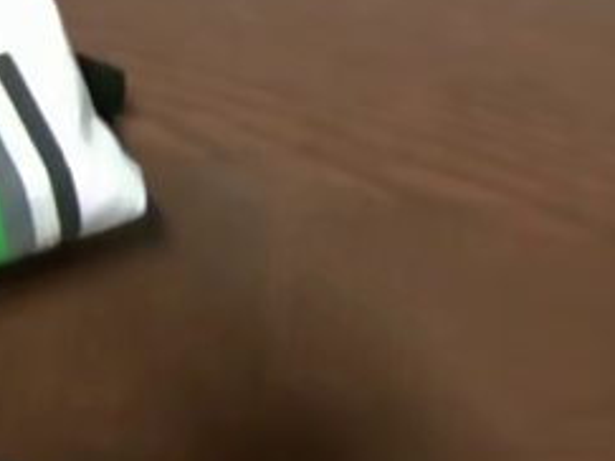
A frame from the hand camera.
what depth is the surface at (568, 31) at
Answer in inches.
Roughly 16.2 inches.
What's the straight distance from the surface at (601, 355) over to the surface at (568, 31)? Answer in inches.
Roughly 7.8 inches.
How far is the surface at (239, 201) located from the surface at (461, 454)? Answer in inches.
Roughly 4.8 inches.
